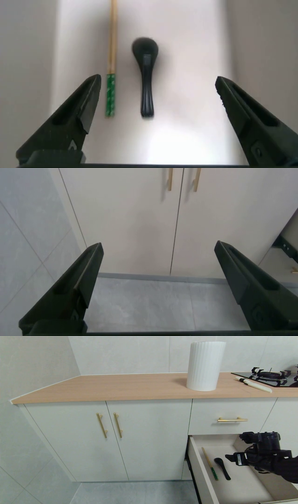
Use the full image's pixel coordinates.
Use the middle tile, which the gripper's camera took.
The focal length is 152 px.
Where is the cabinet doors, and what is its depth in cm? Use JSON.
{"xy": [181, 219], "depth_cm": 59.8}
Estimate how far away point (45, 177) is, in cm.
48.0
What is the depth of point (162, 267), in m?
0.803
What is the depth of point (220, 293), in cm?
89.1
